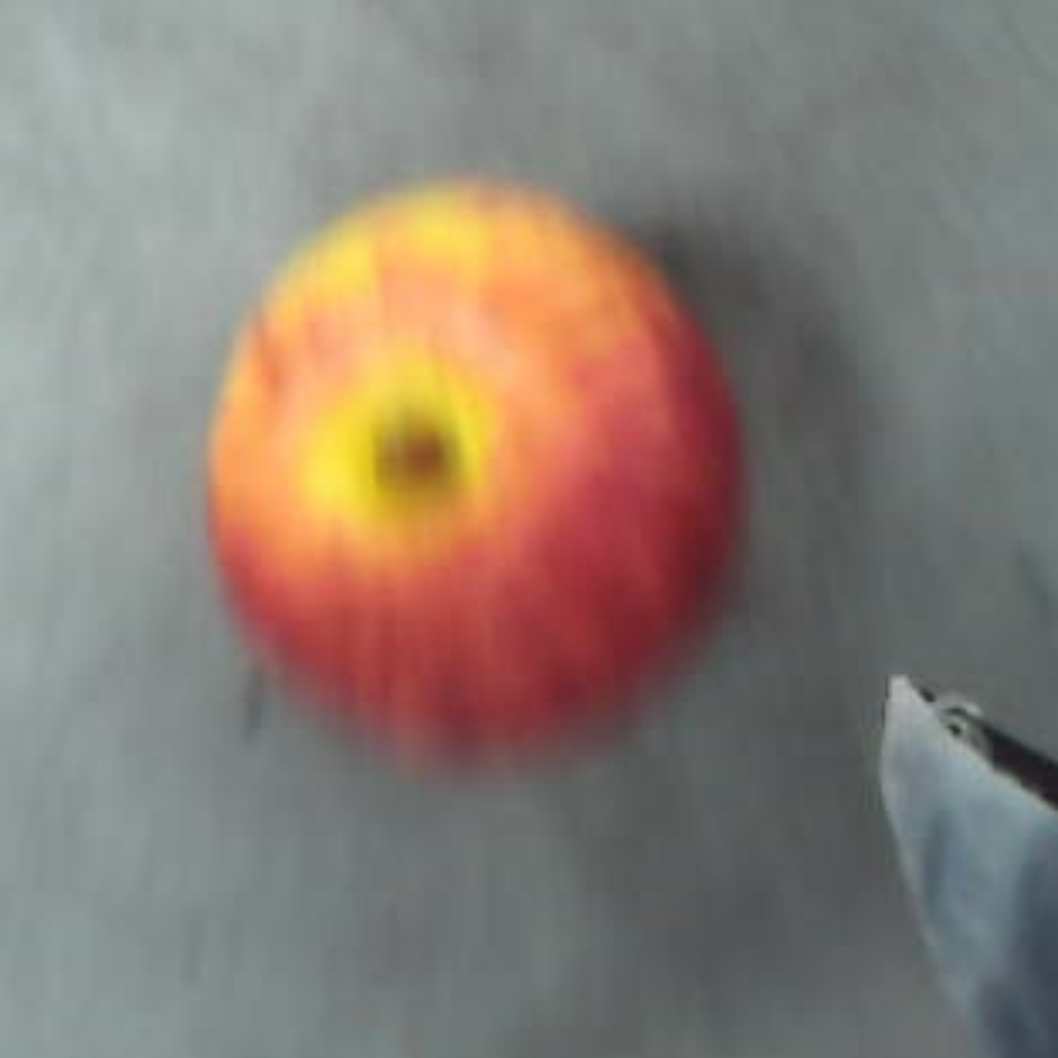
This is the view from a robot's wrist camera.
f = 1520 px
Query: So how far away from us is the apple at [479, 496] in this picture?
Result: Approx. 18.0 cm.
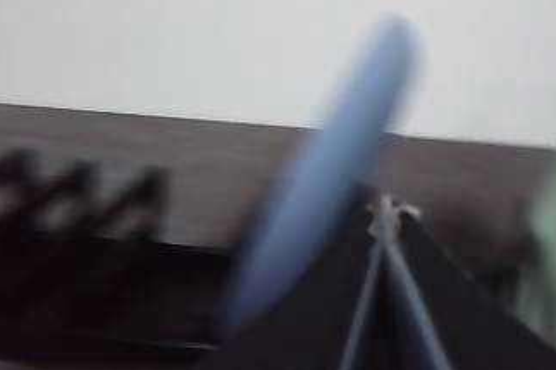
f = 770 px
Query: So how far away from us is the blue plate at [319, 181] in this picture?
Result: Approx. 35.0 cm.
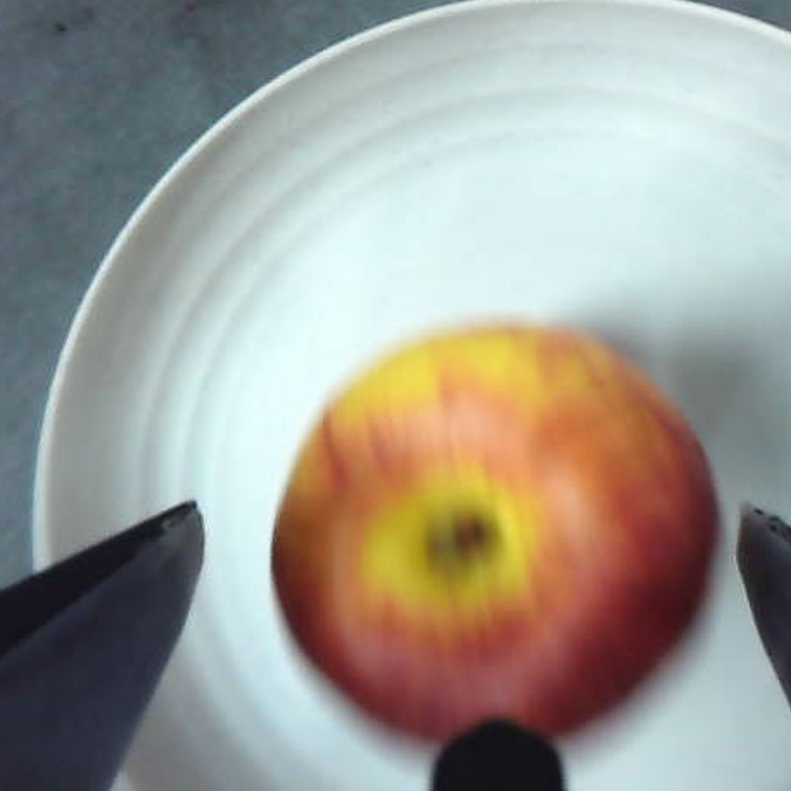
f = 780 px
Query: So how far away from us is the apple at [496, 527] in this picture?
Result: Approx. 10.2 cm.
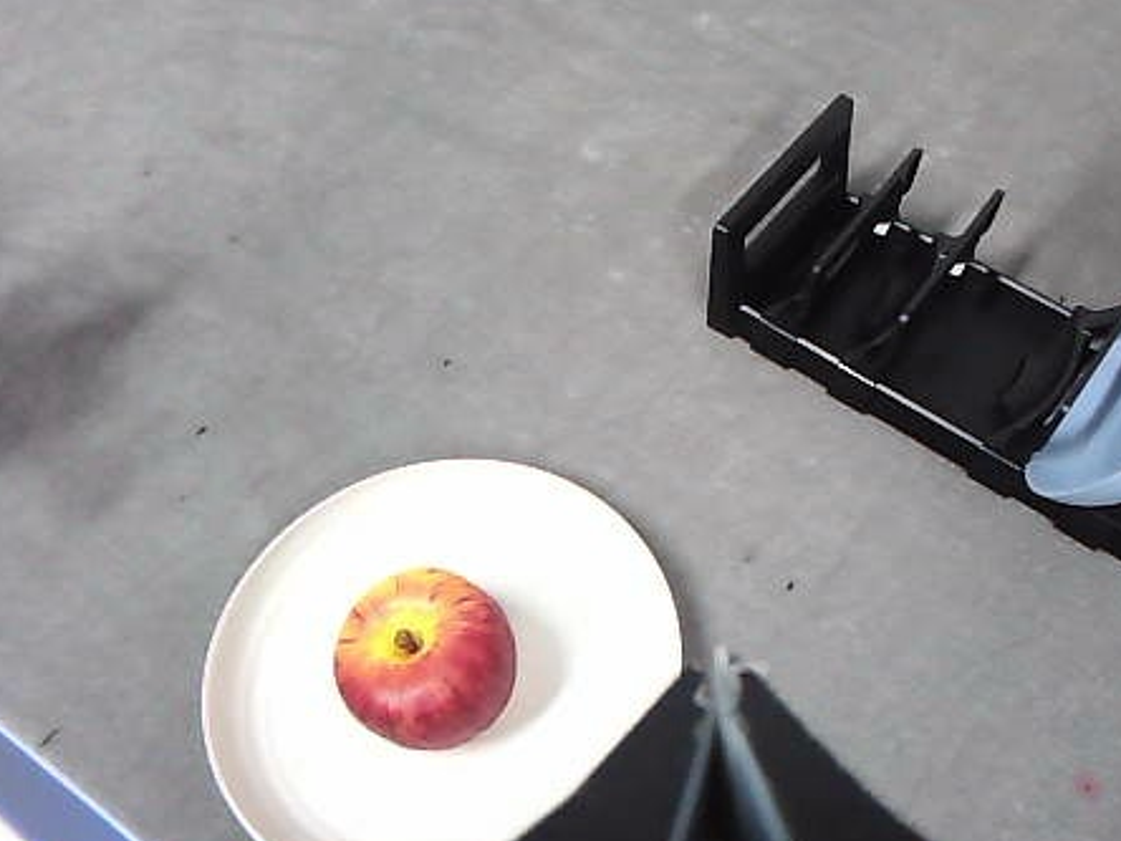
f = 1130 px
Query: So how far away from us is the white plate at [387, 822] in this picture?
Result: Approx. 47.1 cm.
